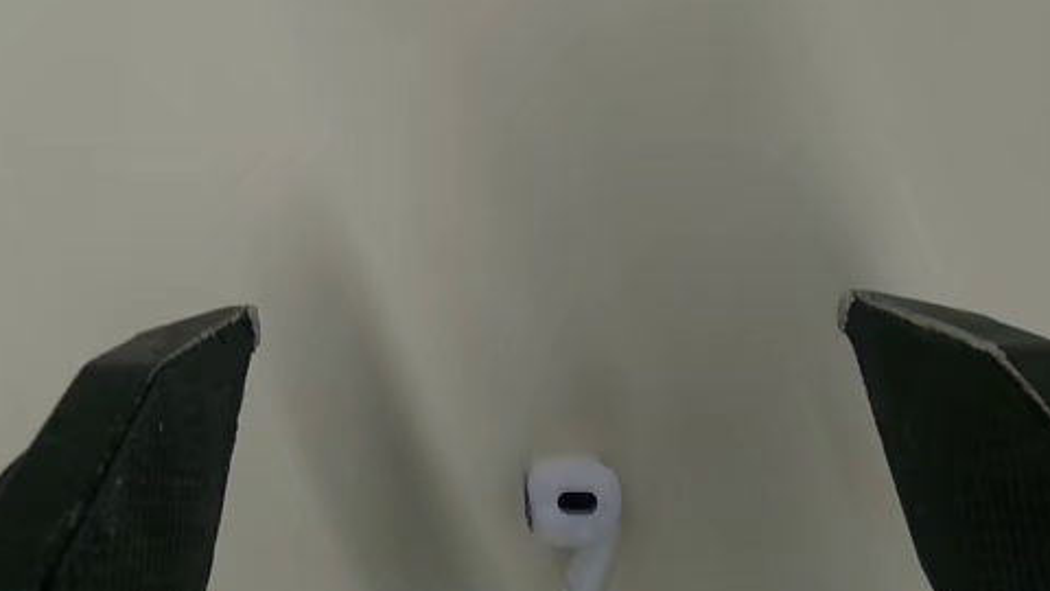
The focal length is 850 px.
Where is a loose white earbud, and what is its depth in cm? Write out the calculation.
Pixel: (574, 519)
Endpoints: (534, 538), (620, 538)
Apparent size = 620 - 534 = 86 px
Actual size ~ 1.3 cm
Depth = focal length * actual size / apparent size = 850 * 1.3 / 86 = 12.8 cm
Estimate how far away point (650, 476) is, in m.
0.136
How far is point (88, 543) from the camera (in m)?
0.061
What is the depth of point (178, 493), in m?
0.076
